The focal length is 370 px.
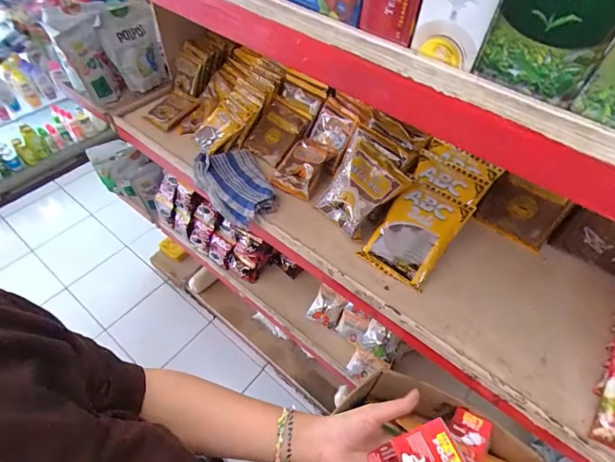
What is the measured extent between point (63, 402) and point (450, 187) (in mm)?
628

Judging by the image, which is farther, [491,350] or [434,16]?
[491,350]

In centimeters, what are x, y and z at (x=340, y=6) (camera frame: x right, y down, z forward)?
(3.3, -22.3, 36.5)

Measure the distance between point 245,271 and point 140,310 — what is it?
904mm

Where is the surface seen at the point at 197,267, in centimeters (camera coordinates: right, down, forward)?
(-47.7, 15.7, 158.6)

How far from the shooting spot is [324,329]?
1.004 m

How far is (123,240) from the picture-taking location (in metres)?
1.970

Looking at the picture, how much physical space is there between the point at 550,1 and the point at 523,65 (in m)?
0.045

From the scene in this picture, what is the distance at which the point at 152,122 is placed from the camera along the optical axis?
3.189 ft

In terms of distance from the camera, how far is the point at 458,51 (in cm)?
31.8

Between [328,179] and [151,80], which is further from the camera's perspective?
[151,80]

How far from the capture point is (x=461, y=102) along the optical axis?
333mm

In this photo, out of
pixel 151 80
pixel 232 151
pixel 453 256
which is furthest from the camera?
pixel 151 80

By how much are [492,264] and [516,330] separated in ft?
0.421

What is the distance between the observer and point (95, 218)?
2116mm

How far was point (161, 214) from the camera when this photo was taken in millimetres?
1223

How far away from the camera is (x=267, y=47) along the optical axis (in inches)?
17.59

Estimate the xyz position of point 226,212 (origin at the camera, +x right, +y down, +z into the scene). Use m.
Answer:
(-0.173, -0.039, 0.784)

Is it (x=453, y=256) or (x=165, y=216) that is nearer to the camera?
(x=453, y=256)

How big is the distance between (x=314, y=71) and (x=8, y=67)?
2242 millimetres

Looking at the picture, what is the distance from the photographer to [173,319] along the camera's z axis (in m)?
1.633

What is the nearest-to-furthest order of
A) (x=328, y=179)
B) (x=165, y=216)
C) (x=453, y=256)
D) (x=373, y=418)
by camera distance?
(x=373, y=418) < (x=453, y=256) < (x=328, y=179) < (x=165, y=216)

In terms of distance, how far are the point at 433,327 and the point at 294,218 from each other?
0.339 meters
